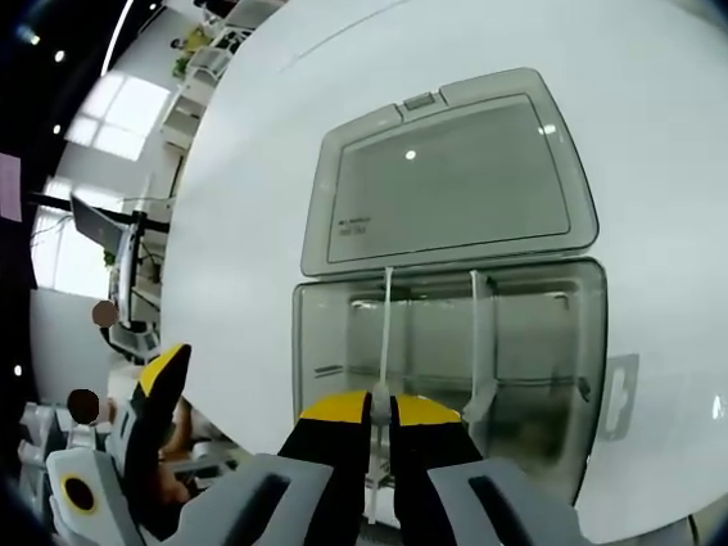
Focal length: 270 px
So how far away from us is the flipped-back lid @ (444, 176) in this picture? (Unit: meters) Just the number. 0.137
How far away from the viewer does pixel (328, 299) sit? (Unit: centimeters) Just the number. 17.5
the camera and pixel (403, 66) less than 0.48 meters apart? yes
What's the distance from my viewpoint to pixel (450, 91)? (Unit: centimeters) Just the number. 13.6
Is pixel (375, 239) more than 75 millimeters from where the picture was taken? yes
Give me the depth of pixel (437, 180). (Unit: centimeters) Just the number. 13.9
